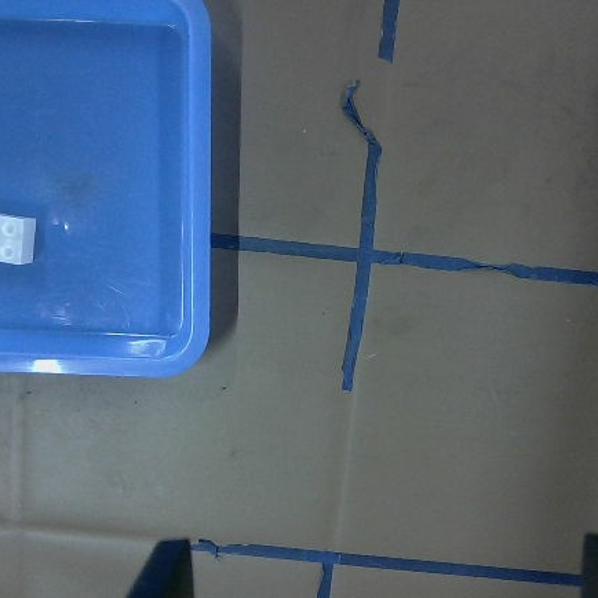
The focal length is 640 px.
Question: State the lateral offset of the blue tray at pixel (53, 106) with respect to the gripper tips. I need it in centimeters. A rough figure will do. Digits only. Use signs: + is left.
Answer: 21

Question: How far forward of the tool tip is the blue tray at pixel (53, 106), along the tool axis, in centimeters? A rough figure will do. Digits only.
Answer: 30

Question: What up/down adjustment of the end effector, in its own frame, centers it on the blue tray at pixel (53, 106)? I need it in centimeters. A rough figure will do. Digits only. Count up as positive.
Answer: 17

